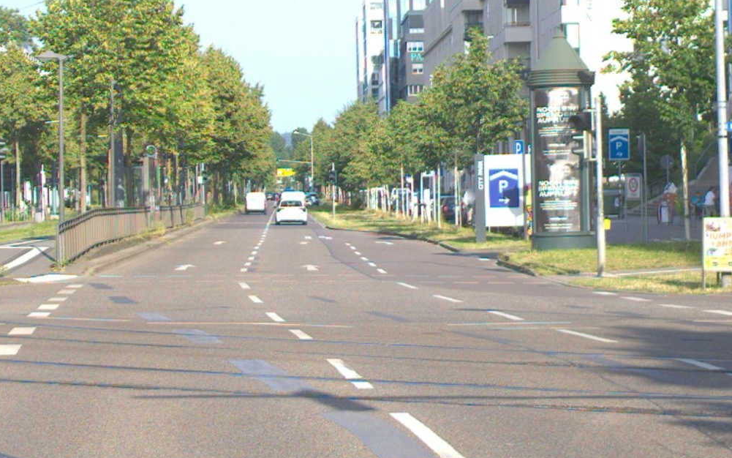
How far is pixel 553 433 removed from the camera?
15.0m

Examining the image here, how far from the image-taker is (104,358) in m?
22.2

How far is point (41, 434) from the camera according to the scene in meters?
15.2

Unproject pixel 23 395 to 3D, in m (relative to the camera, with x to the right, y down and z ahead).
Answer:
(-2.48, 1.20, 18.12)

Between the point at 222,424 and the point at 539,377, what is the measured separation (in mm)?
4383

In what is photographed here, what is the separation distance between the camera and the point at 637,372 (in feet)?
66.1

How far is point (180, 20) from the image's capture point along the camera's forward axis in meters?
75.1

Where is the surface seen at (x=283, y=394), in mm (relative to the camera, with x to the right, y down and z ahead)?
(-598, 1195, 18172)

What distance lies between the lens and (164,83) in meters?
75.0

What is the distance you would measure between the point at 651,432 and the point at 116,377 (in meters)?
5.96

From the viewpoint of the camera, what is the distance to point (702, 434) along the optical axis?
49.1 feet

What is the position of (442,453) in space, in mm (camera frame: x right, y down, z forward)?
(421, 1226, 13804)

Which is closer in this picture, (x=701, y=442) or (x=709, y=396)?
(x=701, y=442)

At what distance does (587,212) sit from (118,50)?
14031 mm

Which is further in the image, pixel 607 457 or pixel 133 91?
pixel 133 91

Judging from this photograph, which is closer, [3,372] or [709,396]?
[709,396]

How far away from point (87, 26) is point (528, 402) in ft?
157

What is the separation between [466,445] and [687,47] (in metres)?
41.9

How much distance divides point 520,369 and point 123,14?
152 ft

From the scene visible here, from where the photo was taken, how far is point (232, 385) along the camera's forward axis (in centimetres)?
1894

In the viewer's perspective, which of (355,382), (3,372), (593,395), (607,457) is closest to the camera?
(607,457)

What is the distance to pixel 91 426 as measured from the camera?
15592mm

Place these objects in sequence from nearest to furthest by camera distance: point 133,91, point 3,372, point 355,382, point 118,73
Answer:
point 355,382, point 3,372, point 118,73, point 133,91
